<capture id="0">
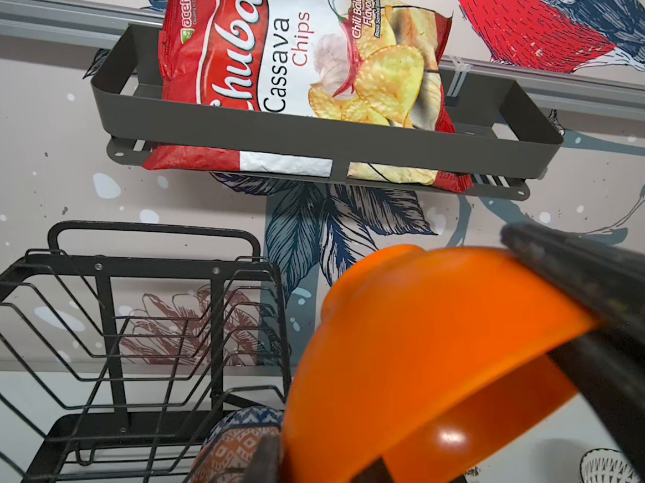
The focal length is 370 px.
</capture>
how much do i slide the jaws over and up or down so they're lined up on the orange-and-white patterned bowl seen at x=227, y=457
left by 7.4 centimetres; down by 22.5 centimetres
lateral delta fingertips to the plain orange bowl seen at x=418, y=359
right by 2.2 centimetres
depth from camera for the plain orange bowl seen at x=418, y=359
7.6 centimetres
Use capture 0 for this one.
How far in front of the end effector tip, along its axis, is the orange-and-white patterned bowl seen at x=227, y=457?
15.2 centimetres
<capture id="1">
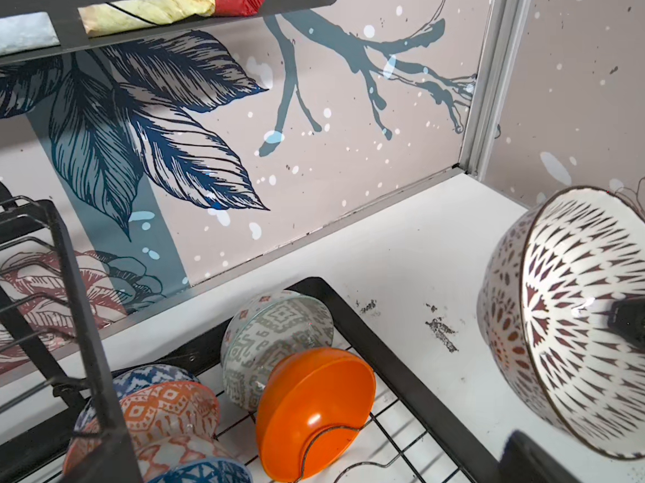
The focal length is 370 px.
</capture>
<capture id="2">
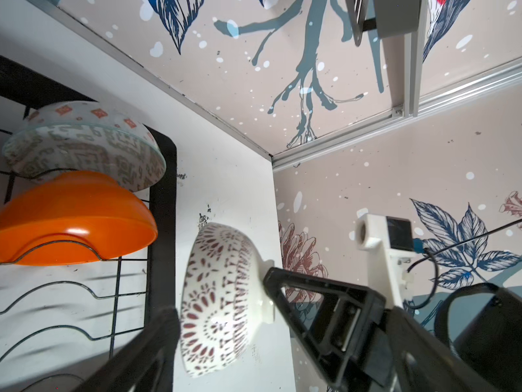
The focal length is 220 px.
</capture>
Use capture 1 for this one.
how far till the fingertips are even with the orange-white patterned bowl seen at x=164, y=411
13.5 centimetres
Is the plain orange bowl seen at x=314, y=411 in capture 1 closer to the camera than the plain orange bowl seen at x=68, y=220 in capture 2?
no
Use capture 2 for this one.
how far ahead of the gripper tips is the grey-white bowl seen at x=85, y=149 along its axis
18.4 centimetres
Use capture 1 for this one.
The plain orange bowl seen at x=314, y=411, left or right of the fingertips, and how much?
right by 0.3 centimetres
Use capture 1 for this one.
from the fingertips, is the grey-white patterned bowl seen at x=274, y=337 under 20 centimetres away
no
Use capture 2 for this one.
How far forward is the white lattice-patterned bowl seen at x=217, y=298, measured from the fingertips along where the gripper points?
4.1 centimetres
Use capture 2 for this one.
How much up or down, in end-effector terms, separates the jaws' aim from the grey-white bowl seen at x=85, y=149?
up by 1.5 centimetres
